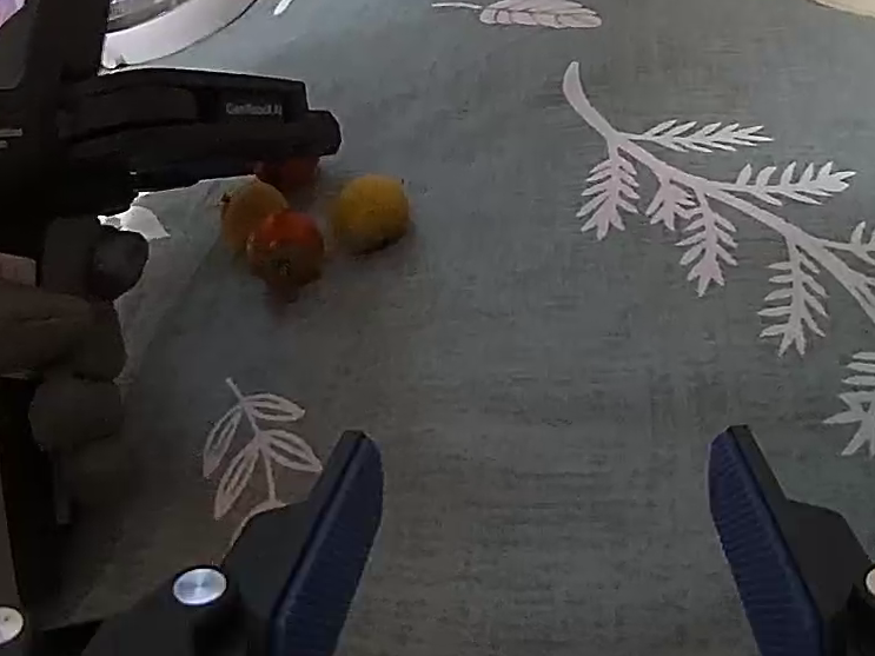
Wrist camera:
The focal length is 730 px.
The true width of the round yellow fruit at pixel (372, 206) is 28 mm.
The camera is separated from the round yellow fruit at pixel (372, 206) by 244 mm.
